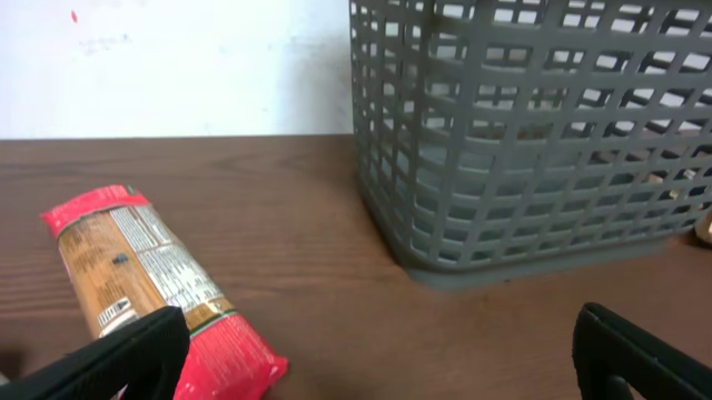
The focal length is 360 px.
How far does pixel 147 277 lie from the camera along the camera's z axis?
0.907 feet

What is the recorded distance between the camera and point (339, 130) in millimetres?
624

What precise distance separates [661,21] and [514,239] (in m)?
0.175

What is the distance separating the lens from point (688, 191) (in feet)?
1.100

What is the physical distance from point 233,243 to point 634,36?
0.359 meters

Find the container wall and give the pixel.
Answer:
(523, 132)

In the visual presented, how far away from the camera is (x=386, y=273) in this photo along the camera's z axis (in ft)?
1.146

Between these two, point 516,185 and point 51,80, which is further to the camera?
point 51,80

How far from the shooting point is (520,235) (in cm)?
31.6

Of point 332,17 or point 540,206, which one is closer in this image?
point 540,206

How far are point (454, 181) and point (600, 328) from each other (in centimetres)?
18.4

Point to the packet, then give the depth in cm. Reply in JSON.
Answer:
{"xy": [157, 289], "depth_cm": 26.8}

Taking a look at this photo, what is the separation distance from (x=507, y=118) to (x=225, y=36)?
43.7 cm

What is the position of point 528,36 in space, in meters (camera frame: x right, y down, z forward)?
(0.093, -0.090, 0.196)

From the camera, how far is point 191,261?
30.1 cm

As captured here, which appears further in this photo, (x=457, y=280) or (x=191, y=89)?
(x=191, y=89)

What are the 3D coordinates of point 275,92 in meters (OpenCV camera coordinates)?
(-0.130, -0.169, 0.566)

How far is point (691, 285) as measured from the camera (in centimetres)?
37.1

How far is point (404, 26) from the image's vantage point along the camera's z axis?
9.61 inches
